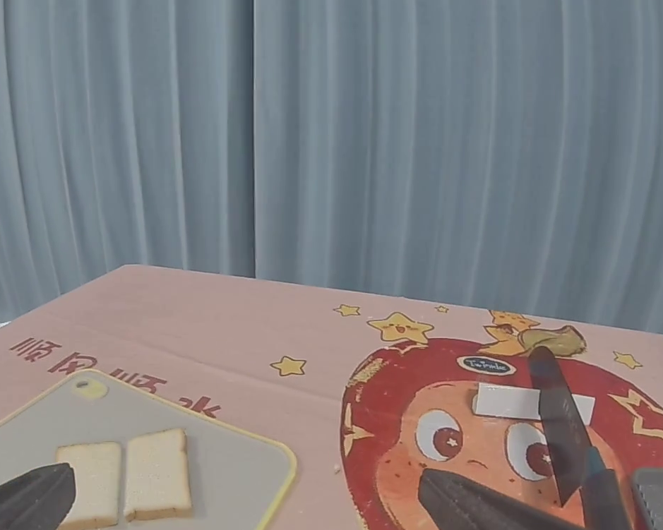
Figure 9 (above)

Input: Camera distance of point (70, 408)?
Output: 0.263 metres.
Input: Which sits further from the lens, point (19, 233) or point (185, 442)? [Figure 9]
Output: It would be point (19, 233).
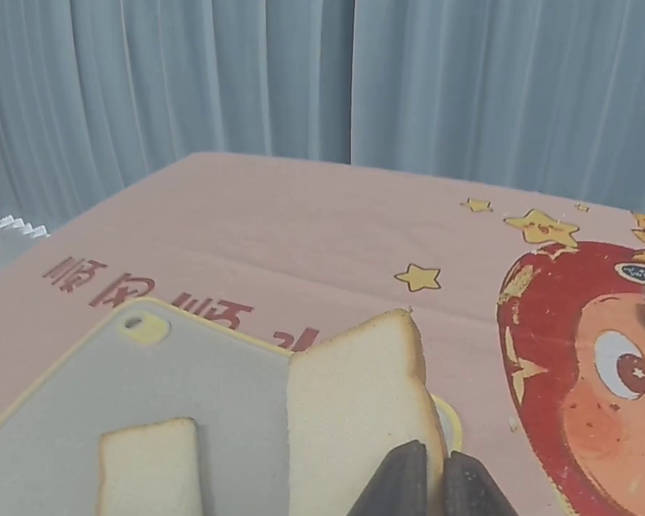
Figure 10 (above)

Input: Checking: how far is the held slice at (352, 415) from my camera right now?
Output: 0.102 metres, roughly.
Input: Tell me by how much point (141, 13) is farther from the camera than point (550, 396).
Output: Estimated 0.941 metres.
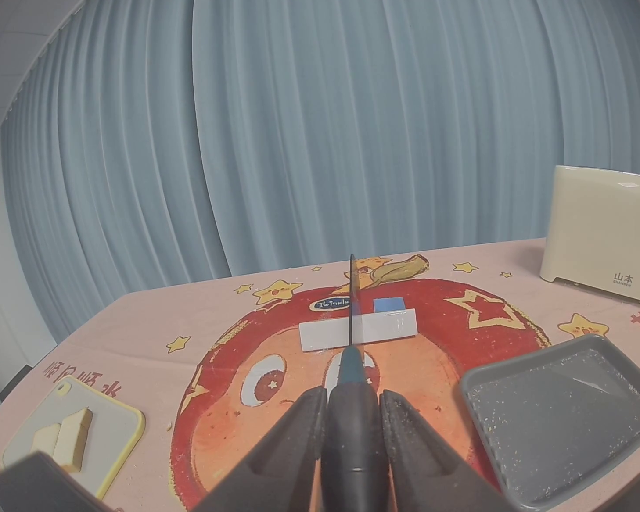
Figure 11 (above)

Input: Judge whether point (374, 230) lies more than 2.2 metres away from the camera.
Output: no
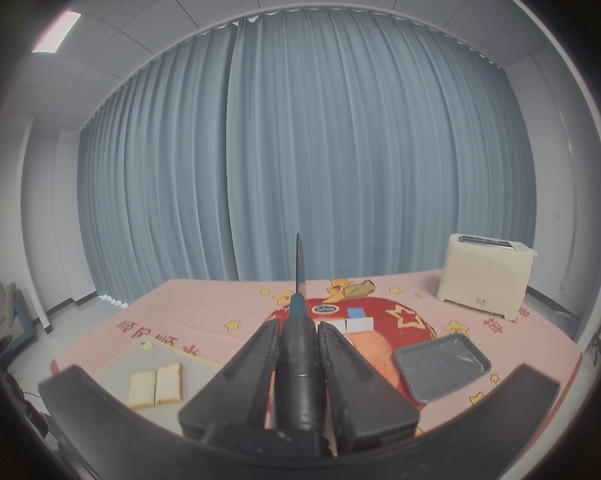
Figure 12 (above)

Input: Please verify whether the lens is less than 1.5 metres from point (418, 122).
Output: yes
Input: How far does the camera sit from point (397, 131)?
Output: It's about 0.788 metres away.
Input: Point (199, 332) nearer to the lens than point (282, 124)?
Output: yes
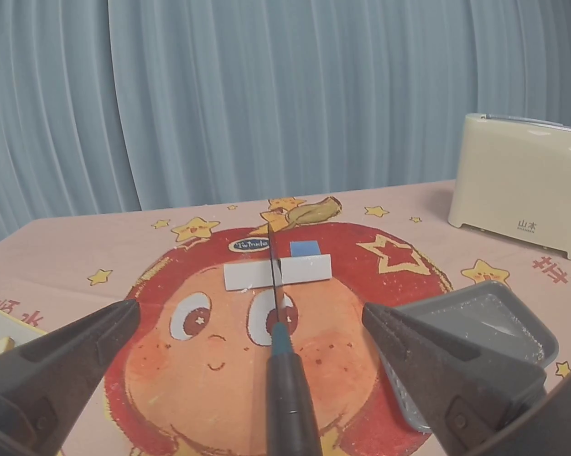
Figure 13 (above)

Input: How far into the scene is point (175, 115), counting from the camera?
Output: Approximately 0.781 metres.
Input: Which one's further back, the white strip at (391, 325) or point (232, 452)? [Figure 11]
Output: The white strip at (391, 325) is more distant.
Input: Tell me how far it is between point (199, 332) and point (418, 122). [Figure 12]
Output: Straight line: 1.436 metres.
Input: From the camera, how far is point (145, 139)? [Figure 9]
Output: The depth is 1.117 metres.
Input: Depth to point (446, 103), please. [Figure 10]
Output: That's 0.840 metres.
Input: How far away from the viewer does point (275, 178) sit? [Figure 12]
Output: Point (275, 178) sits about 0.975 metres away.
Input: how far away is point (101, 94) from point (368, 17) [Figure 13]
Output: Just about 1.098 metres.
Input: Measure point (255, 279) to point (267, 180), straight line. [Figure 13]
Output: Roughly 0.745 metres.
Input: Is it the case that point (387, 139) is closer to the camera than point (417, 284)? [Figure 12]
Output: no
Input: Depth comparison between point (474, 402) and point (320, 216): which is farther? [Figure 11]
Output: Point (320, 216) is further.
